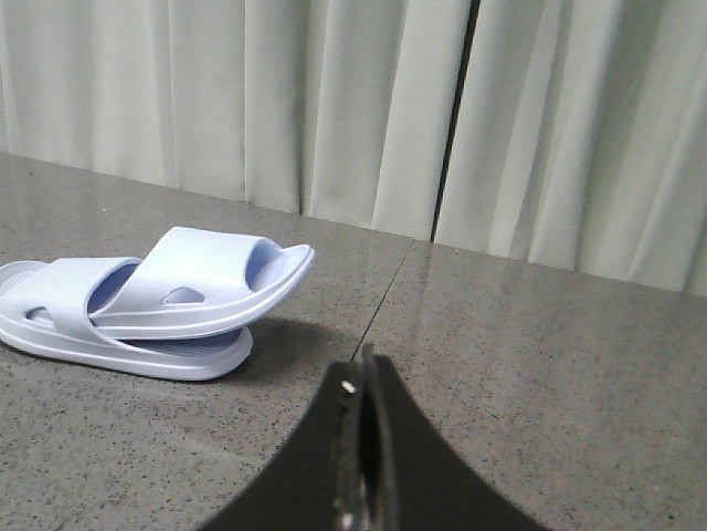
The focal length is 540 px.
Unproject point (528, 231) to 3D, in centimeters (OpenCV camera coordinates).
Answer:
(24.1, -2.8, 73.7)

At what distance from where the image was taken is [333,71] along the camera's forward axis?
717 millimetres

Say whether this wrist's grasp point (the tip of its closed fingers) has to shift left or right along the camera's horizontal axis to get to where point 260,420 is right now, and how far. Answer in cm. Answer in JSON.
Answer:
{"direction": "left", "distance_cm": 6.7}

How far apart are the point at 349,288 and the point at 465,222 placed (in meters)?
0.230

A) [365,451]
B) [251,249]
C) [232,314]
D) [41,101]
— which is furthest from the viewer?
[41,101]

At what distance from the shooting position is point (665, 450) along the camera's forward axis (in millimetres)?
410

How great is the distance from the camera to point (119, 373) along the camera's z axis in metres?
0.421

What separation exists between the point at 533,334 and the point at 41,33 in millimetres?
820

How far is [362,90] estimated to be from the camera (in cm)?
73.0

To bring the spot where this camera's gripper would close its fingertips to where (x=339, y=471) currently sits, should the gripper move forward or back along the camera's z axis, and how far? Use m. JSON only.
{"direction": "back", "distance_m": 0.043}

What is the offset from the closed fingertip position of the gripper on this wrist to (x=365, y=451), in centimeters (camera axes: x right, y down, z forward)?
(0.0, 0.4, -1.8)

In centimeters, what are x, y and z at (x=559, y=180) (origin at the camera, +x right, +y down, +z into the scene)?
(26.6, -9.1, 69.4)

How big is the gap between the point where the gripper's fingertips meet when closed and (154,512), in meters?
0.252

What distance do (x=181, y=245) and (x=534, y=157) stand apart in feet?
1.546

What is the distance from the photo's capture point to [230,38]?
2.448ft

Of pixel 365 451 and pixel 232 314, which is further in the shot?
pixel 232 314

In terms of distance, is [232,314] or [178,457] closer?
[178,457]

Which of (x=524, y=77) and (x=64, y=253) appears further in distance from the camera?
(x=524, y=77)

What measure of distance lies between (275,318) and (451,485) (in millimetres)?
462

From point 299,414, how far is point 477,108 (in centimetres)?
45.5

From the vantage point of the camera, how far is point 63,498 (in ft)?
1.022

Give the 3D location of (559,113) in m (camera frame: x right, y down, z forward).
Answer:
(0.259, -0.172, 0.677)

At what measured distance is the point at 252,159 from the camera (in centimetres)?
79.2

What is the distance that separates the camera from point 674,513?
353mm

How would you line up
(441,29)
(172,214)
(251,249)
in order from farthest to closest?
(172,214) > (441,29) > (251,249)

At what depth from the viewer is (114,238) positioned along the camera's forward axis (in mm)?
653

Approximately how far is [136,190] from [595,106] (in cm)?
64.0
